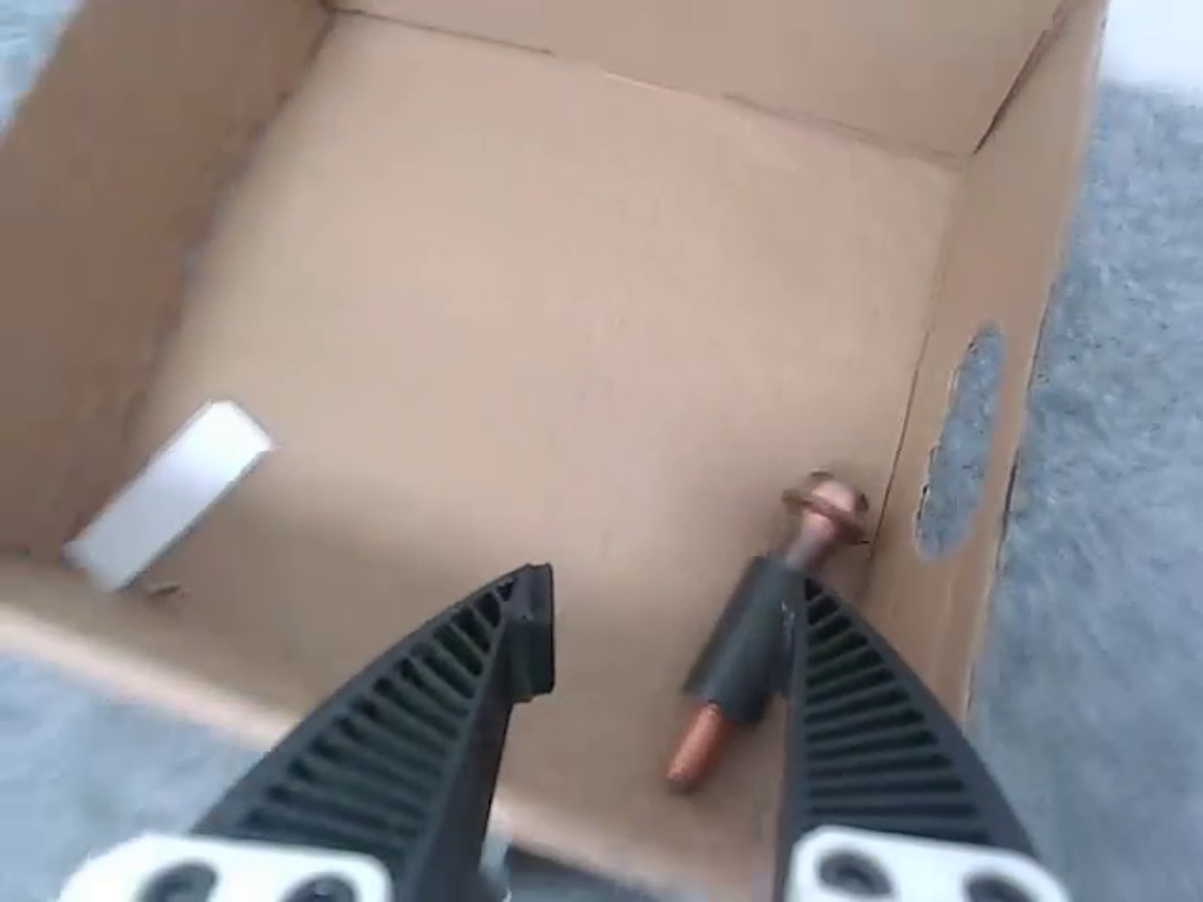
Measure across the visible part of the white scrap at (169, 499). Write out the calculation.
True span ≈ 2.0 cm
Edge pixels: (141, 470), (194, 526)
Span in pixels = √((194 − 141)² + (526 − 470)²) = 77 px
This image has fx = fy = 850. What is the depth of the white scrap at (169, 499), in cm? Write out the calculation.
Depth = focal length × true span ÷ span in pixels = 850 × 2.0 ÷ 77 = 22.1 cm
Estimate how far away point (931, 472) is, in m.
0.205
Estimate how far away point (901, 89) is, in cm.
21.0
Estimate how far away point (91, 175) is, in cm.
18.2
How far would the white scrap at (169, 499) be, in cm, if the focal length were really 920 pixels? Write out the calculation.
Depth = focal length × true span ÷ span in pixels = 920 × 2.0 ÷ 77 = 23.9 cm
